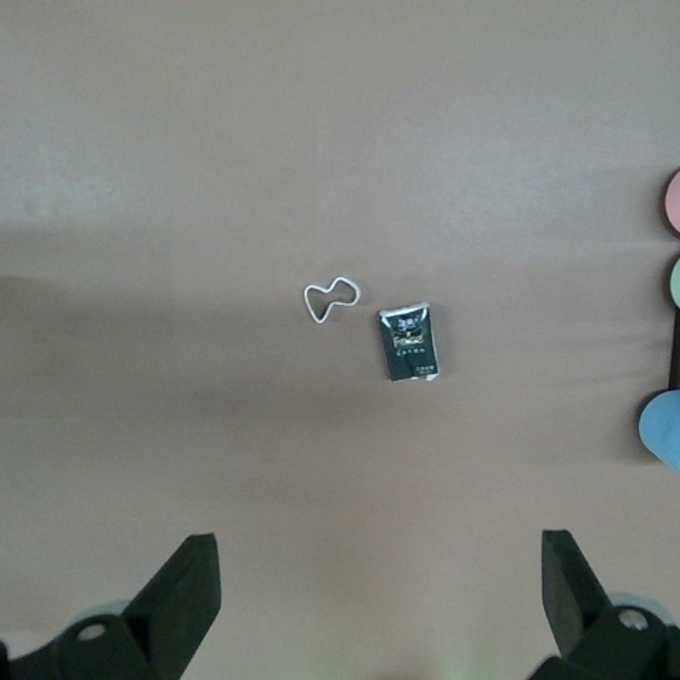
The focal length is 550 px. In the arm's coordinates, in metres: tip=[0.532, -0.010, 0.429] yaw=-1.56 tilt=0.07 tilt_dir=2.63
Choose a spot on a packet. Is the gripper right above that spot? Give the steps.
Packet: at (414, 344)
Going straight down, the gripper lands at: (415, 331)
Gap right in the image ~ -0.001 m
Gap up in the image ~ -0.014 m
Image right, in the arm's axes = (cos(yaw), sin(yaw)) = (cos(-1.56), sin(-1.56)) = (0.011, -1.000)
Image up, in the arm's axes = (-sin(yaw), cos(yaw)) = (1.000, 0.011)
Move = gap right * image right + gap up * image up = -0.001 * (0.011, -1.000) + (-0.014) * (1.000, 0.011) = (-0.014, 0.001) m
Goal = tip + move = (0.532, -0.010) + (-0.014, 0.001) = (0.518, -0.009) m
Distance to move = sqrt((-0.014)**2 + 0.001**2) = 0.014 m
Lined up (within 0.02 m)? 0.014 < 0.02, so yes
